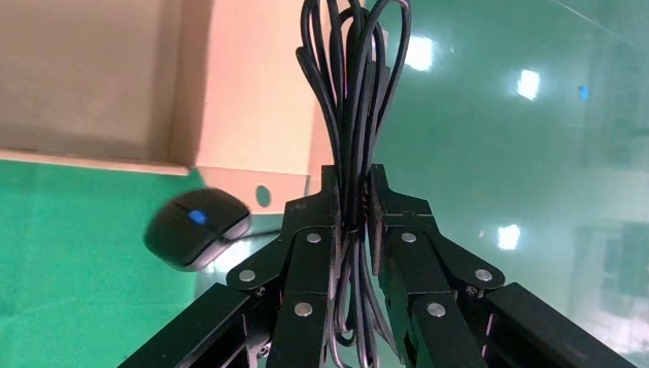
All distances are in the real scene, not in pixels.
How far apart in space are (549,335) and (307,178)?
0.439m

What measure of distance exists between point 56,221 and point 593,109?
98.4cm

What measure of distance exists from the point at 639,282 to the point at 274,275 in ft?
4.435

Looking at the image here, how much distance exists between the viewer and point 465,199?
27.72 inches

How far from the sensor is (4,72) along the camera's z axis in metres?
0.351

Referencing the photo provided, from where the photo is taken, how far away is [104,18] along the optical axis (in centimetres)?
38.9

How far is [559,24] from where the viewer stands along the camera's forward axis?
2.712 feet

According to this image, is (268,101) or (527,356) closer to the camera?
(527,356)

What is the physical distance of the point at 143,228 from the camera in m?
0.427

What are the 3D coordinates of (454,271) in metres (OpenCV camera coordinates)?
(0.030, 0.020, 0.102)

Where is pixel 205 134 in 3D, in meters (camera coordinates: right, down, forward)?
(-0.108, -0.045, 0.409)

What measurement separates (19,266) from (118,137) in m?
0.134

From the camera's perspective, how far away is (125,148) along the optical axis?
1.338 ft

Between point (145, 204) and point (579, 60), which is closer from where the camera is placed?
point (145, 204)

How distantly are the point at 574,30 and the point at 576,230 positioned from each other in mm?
403

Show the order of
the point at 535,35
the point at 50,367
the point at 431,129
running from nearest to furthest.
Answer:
1. the point at 50,367
2. the point at 431,129
3. the point at 535,35

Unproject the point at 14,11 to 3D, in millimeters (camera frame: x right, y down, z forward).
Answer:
(-245, -136, 352)

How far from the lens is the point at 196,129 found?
40.9 cm

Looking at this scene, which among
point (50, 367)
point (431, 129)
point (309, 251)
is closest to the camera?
point (309, 251)

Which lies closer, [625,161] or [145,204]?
[145,204]

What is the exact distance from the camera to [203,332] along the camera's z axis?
0.085 m

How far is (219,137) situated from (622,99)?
0.986 meters

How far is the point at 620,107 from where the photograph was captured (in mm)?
1005
